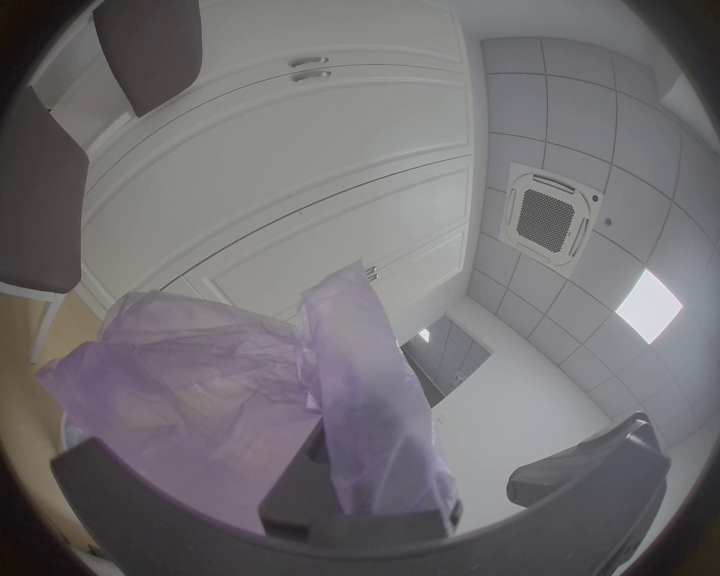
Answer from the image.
distance from camera to point x=264, y=146? In metres, please. No need to be exact. Answer in a sentence.
From the viewpoint of this photo, point x=264, y=146 is 0.4 m away.

Need to know the nearer one: point x=495, y=179 or point x=471, y=332. Answer in a sentence.
When point x=495, y=179 and point x=471, y=332 are compared by distance to the camera, the closer is point x=495, y=179.

Does point x=508, y=382 lie beyond 1.1 m of the camera?
yes

Pick the nearer of point x=452, y=424 and point x=409, y=155. Answer in a sentence.
When point x=452, y=424 and point x=409, y=155 are compared by distance to the camera, the closer is point x=409, y=155.

depth from camera for point x=428, y=255
In metres, please. No need to be exact. Answer in a sentence.
The depth of point x=428, y=255 is 1.0 m.

Kindly provide the distance between point x=471, y=332 and point x=452, y=424. In metres, please. No need to be exact. Tell me briefly.
Straight-line distance, point x=471, y=332 to point x=452, y=424: 1.3 m.

Please give distance of point x=495, y=179 from point x=428, y=255. In metres, please. No need to be exact. Answer in a sentence.
The segment joining point x=495, y=179 and point x=428, y=255 has a length of 1.5 m.

